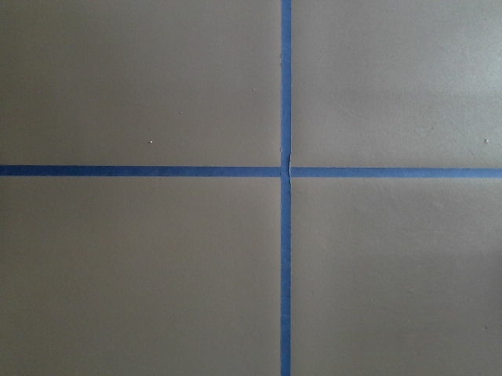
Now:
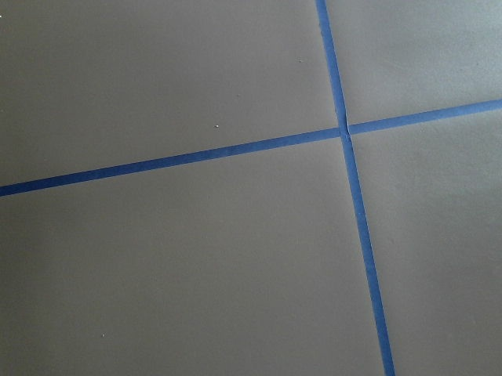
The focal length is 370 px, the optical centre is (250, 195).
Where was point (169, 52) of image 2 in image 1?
[112, 50]
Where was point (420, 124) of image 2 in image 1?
[364, 179]
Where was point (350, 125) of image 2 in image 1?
[292, 167]
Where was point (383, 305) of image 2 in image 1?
[291, 357]
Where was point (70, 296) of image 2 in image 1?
out of view
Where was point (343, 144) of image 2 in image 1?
[282, 185]
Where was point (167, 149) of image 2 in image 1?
[92, 156]
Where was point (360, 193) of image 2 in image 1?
[289, 240]
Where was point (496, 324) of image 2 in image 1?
out of view
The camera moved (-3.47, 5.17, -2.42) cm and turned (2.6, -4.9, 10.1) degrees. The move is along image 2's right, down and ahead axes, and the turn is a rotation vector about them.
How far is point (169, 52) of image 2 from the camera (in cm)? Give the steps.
Same point in image 1: (112, 50)
Lens distortion: small
With the camera's turn undone = (112, 50) rotated by (-2.6, 4.9, -10.1) degrees = (128, 95)
Parallax in y = 95 - 52 = 43 px
Pixels from centre = 95 - 195 = -100 px
Depth = (focal length * move down - pixels from centre * move ahead) / parallax = (370 * 5.17 - (-100) * (-2.42)) / 43 = (1912.9 - 242) / 43 = 1670.9 / 43 = 38.9 cm
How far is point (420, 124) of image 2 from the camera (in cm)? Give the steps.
Same point in image 1: (364, 179)
Lens distortion: small
With the camera's turn undone = (364, 179) rotated by (-2.6, 4.9, -10.1) degrees = (396, 172)
Parallax in y = 172 - 124 = 48 px
Pixels from centre = 172 - 195 = -23 px
Depth = (focal length * move down - pixels from centre * move ahead) / parallax = (370 * 5.17 - (-23) * (-2.42)) / 48 = (1912.9 - 55.66) / 48 = 1857.24 / 48 = 38.7 cm
